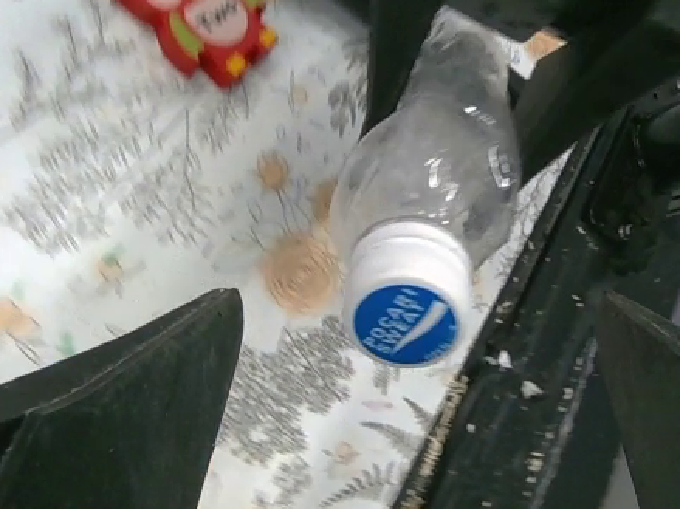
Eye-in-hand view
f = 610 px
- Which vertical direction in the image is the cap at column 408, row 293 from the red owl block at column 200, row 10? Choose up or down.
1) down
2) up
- 1
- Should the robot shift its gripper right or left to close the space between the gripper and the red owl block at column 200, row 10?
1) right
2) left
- 2
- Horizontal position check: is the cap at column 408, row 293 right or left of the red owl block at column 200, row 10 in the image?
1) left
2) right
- 2
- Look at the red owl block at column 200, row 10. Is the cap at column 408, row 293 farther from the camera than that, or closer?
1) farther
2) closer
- 2
